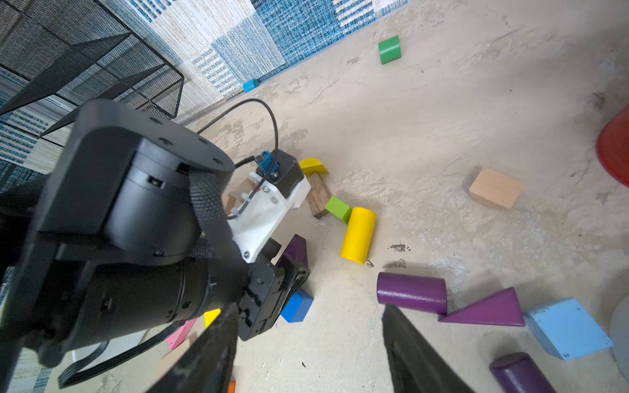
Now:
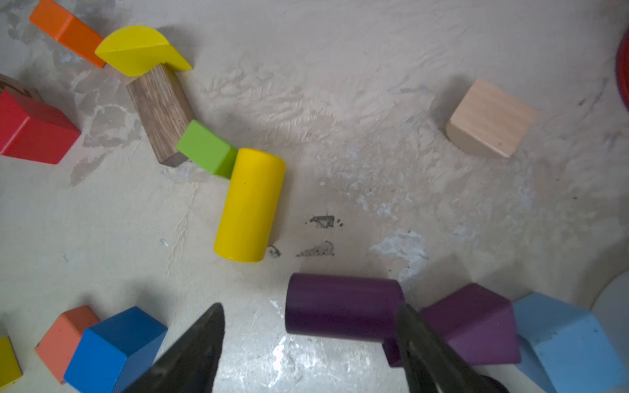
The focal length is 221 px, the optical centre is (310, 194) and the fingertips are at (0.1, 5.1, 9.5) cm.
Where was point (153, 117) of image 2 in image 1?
[312, 195]
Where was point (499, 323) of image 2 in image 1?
[504, 299]
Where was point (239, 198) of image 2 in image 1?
[354, 230]
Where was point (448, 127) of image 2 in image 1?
[470, 193]
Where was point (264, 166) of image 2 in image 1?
[366, 215]
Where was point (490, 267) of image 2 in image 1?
[517, 280]
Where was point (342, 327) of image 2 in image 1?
[409, 299]
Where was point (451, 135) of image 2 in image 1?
[474, 197]
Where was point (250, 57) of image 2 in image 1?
[357, 165]
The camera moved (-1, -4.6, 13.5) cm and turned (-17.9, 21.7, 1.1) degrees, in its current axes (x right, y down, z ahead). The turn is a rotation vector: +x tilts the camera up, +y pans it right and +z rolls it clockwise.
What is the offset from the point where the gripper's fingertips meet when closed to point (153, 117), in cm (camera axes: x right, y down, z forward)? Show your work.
Same point in image 1: (312, 195)
Lens distortion: small
Without the rotation = (312, 195) rotated by (17.9, -21.7, -1.1) degrees = (221, 121)
Parallax in x = 221 - 153 = 68 px
Pixels from centre = 221 - 310 = -89 px
Depth = (focal length · move right - pixels from centre · move ahead) / parallax = (221 · (-1) - (-89) · 13.5) / 68 = (-221 - (-1201.5)) / 68 = 980.5 / 68 = 14.4 cm
Right of the camera ≈ -10.3 cm
Down from the camera ≈ -4.7 cm
From the fingertips = (right, down, depth) - fingertips = (-10.3, -4.7, 14.4) - (0.1, 5.1, 9.5) = (-10.4, -9.8, 4.9) cm
Would the fingertips close on that exact spot? no
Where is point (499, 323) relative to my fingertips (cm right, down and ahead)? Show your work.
Same point in image 1: (504, 299)
Lens distortion: small
Without the rotation = (504, 299) rotated by (17.9, -21.7, -1.1) degrees = (381, 209)
Parallax in x = 381 - 499 = -118 px
Pixels from centre = 381 - 310 = 71 px
Depth = (focal length · move right - pixels from centre · move ahead) / parallax = (221 · (-1) - 71 · 13.5) / (-118) = (-221 - 958.5) / (-118) = -1179.5 / (-118) = 10.0 cm
Right of the camera ≈ 8.5 cm
Down from the camera ≈ 5.4 cm
From the fingertips = (right, down, depth) - fingertips = (8.5, 5.4, 10.0) - (0.1, 5.1, 9.5) = (8.4, 0.3, 0.5) cm
Would the fingertips close on that exact spot? no
